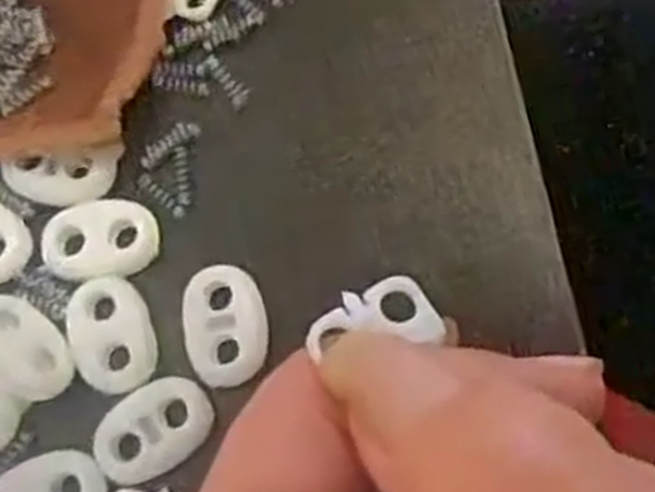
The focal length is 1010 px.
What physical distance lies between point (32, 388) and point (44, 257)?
26 mm

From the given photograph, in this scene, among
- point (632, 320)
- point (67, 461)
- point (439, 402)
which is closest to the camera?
point (439, 402)

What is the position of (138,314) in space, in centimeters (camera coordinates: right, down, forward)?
(-3.6, 1.3, 19.5)

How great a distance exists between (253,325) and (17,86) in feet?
0.230

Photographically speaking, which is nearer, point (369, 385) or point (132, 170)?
point (369, 385)

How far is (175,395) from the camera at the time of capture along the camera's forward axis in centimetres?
18.9

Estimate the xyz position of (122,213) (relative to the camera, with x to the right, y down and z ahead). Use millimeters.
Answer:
(-40, -6, 199)

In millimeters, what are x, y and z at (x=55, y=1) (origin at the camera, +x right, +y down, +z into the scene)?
(-57, -51, 213)

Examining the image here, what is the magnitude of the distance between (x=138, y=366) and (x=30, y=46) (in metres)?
0.071

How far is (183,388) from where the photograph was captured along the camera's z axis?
19.0cm

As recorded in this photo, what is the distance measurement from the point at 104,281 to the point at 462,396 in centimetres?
9.6

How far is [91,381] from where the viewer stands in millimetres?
193

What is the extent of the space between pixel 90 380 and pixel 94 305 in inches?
0.56

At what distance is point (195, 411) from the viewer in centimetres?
18.9

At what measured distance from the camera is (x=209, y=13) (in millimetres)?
209

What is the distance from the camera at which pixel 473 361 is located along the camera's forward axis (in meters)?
0.128

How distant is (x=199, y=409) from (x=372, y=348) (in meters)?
0.065

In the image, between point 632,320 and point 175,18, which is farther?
point 632,320

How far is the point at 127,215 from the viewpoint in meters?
0.199

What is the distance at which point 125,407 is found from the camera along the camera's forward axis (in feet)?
0.622

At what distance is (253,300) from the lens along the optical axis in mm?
194

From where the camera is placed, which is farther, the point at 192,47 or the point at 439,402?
the point at 192,47

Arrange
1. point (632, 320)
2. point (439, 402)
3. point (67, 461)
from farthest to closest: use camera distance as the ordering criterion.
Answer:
point (632, 320) > point (67, 461) > point (439, 402)
